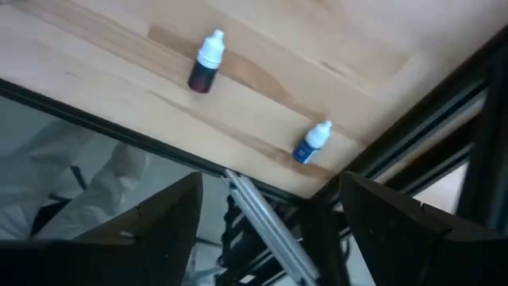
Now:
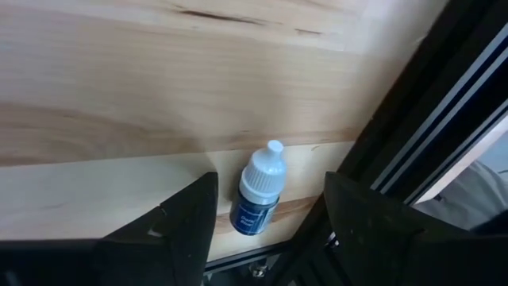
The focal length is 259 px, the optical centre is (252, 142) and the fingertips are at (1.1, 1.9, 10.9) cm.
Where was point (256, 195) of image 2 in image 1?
[312, 140]
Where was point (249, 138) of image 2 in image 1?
[319, 117]
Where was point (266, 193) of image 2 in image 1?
[318, 141]
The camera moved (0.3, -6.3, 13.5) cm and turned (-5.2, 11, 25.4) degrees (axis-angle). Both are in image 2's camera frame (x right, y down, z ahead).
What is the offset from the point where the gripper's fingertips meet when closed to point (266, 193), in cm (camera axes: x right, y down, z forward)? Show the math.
Same point in image 1: (318, 141)
Lens distortion: small
Without the rotation = (318, 141) rotated by (5.2, -11, -25.4) degrees = (257, 101)
Disparity in y = 101 - 193 = -92 px
Pixels from centre = 101 - 142 = -41 px
Depth = (focal length · move down - pixels from centre · move ahead) / disparity = (259 · (-6.3) - (-41) · 13.5) / (-92) = (-1631.7 - (-553.5)) / (-92) = -1078.2 / (-92) = 11.7 cm
Right of the camera = (x - centre x) · depth / focal length = (266 - 252) · 11.7 / 259 = 0.6 cm
Down from the camera = (y - centre y) · depth / focal length = (193 - 142) · 11.7 / 259 = 2.3 cm
From the fingertips = (right, down, depth) - fingertips = (0.6, 2.3, 11.7) - (1.1, 1.9, 10.9) = (-0.5, 0.4, 0.8) cm
If I closed now, would that point be between the fingertips? maybe
